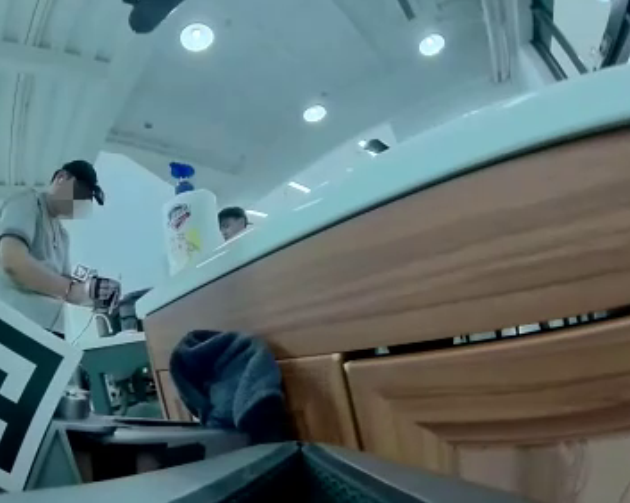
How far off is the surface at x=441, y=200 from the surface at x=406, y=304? The surface at x=441, y=200 lies at a distance from the surface at x=406, y=304 of about 52 mm.
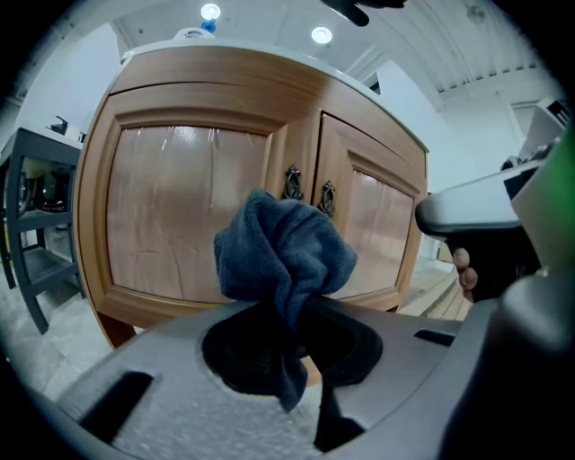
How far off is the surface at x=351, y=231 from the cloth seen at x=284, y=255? The surface at x=351, y=231 lies at a distance from the cloth seen at x=284, y=255 of about 114 mm.
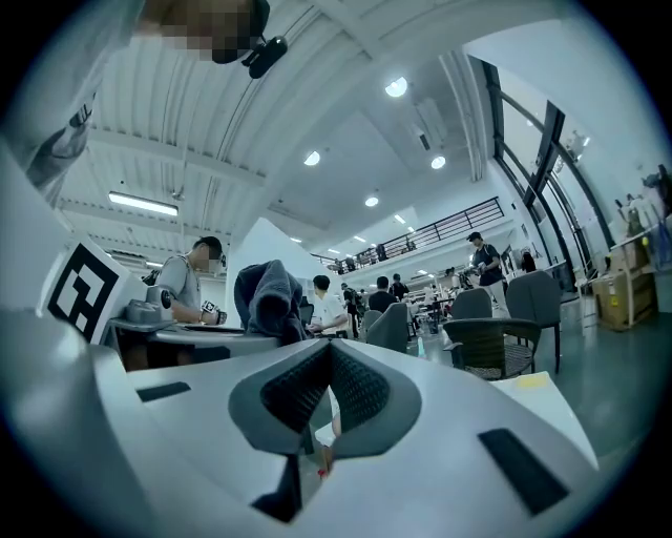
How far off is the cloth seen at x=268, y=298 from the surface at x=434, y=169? The cloth seen at x=268, y=298 lies at a distance from the surface at x=434, y=169 of about 6264 mm.
